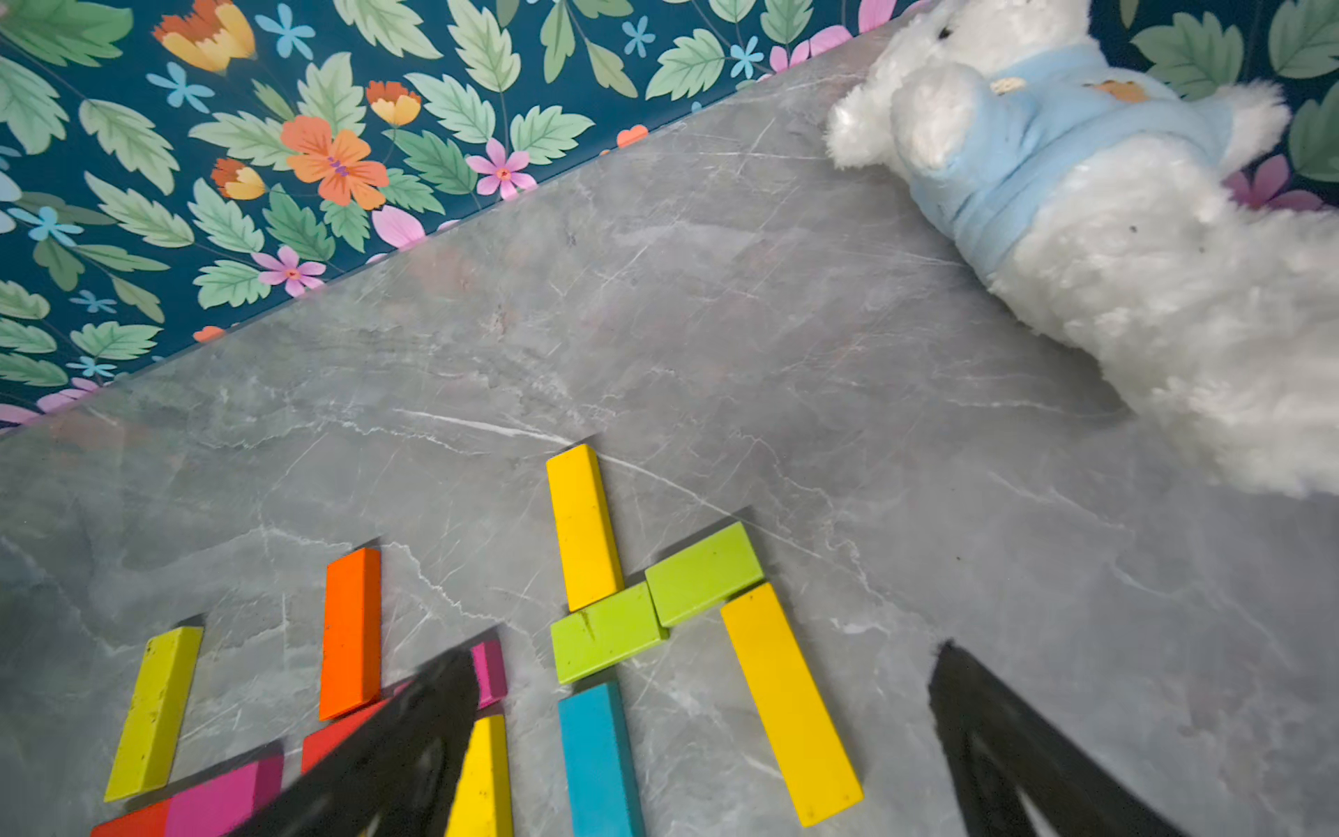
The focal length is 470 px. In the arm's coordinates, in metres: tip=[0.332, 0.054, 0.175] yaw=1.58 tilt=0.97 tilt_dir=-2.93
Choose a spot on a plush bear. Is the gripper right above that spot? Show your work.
Plush bear: at (1087, 216)
Where the gripper would land: (777, 675)
Error right in the image ≈ 0.148 m
Error up in the image ≈ 0.159 m
Image right, in the arm's axes = (cos(yaw), sin(yaw)) = (cos(1.58), sin(1.58)) = (-0.009, 1.000)
Image up, in the arm's axes = (-sin(yaw), cos(yaw)) = (-1.000, -0.009)
Move = error right × image right + error up × image up = 0.148 × (-0.009, 1.000) + 0.159 × (-1.000, -0.009) = (-0.160, 0.147) m
Goal = tip + move = (0.332, 0.054) + (-0.160, 0.147) = (0.172, 0.201) m
Length of the move = √((-0.160)² + 0.147²) = 0.217 m
Lined up (within 0.02 m)? 0.217 ≥ 0.02, so no
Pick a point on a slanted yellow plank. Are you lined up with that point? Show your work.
Slanted yellow plank: at (789, 701)
Where the gripper would land: (777, 675)
Error right in the image ≈ 0.004 m
Error up in the image ≈ -0.010 m
Image right, in the arm's axes = (cos(yaw), sin(yaw)) = (cos(1.58), sin(1.58)) = (-0.009, 1.000)
Image up, in the arm's axes = (-sin(yaw), cos(yaw)) = (-1.000, -0.009)
Move = error right × image right + error up × image up = 0.004 × (-0.009, 1.000) + (-0.010) × (-1.000, -0.009) = (0.010, 0.004) m
Goal = tip + move = (0.332, 0.054) + (0.010, 0.004) = (0.342, 0.058) m
Length of the move = √(0.010² + 0.004²) = 0.011 m
Lined up (within 0.02 m)? 0.011 < 0.02, so yes
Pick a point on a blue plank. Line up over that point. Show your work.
Blue plank: at (599, 761)
Where the gripper would land: (777, 675)
Error right in the image ≈ -0.090 m
Error up in the image ≈ -0.036 m
Image right, in the arm's axes = (cos(yaw), sin(yaw)) = (cos(1.58), sin(1.58)) = (-0.009, 1.000)
Image up, in the arm's axes = (-sin(yaw), cos(yaw)) = (-1.000, -0.009)
Move = error right × image right + error up × image up = -0.090 × (-0.009, 1.000) + (-0.036) × (-1.000, -0.009) = (0.037, -0.090) m
Goal = tip + move = (0.332, 0.054) + (0.037, -0.090) = (0.369, -0.036) m
Length of the move = √(0.037² + (-0.090)²) = 0.097 m
Lined up to begin with (within 0.02 m)? 0.097 ≥ 0.02, so no
